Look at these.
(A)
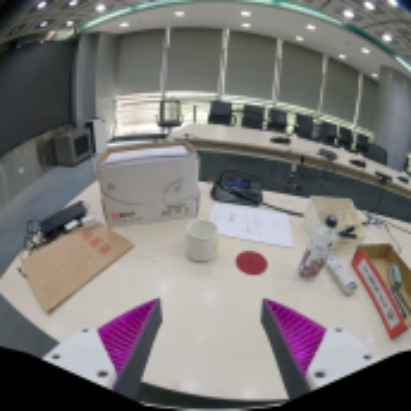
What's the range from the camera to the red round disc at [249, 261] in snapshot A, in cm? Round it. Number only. 56
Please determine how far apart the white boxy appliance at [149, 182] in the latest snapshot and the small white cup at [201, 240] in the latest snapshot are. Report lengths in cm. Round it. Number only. 25
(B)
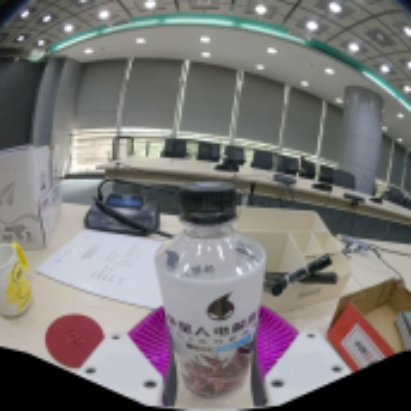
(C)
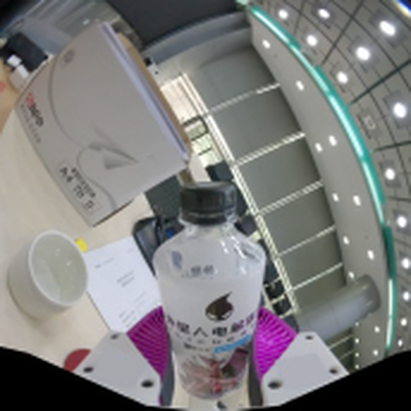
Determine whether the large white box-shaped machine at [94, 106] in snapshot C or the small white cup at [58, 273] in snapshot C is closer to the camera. small white cup
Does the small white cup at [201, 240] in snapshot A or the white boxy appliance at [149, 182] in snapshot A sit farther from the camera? white boxy appliance
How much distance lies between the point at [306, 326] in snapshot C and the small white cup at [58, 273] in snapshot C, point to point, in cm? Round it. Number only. 478
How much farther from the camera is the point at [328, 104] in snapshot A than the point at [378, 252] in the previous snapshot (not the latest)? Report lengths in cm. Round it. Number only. 391
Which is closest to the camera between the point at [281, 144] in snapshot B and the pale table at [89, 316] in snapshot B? pale table at [89, 316] in snapshot B
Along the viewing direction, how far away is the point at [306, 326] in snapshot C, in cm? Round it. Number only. 354
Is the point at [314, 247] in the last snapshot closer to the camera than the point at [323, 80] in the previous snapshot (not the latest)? No.
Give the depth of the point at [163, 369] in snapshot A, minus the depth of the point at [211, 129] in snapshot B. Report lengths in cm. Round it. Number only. -458
